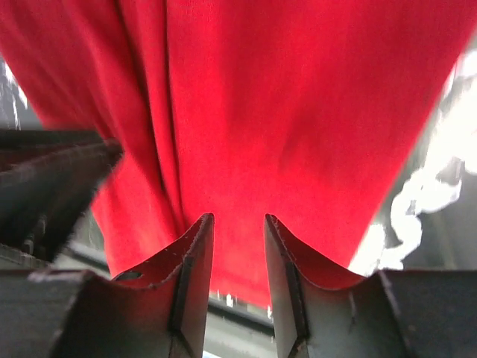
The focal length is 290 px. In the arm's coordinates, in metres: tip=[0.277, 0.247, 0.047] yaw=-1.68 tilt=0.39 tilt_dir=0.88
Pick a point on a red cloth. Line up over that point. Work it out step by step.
Red cloth: at (284, 108)
Going straight down, the gripper lands at: (258, 178)
Offset right in the picture ≈ 0.013 m
Offset up in the picture ≈ 0.048 m
Picture right, in the arm's axes = (cos(yaw), sin(yaw)) = (cos(-1.68), sin(-1.68)) = (-0.109, -0.994)
Picture up, in the arm's axes = (-sin(yaw), cos(yaw)) = (0.994, -0.109)
Move = offset right × picture right + offset up × picture up = 0.013 × (-0.109, -0.994) + 0.048 × (0.994, -0.109) = (0.046, -0.018) m
Target = tip + move = (0.277, 0.247) + (0.046, -0.018) = (0.323, 0.229) m
Distance to move = √(0.046² + (-0.018)²) = 0.049 m
Lined up before the move (within 0.02 m)? 0.049 ≥ 0.02, so no
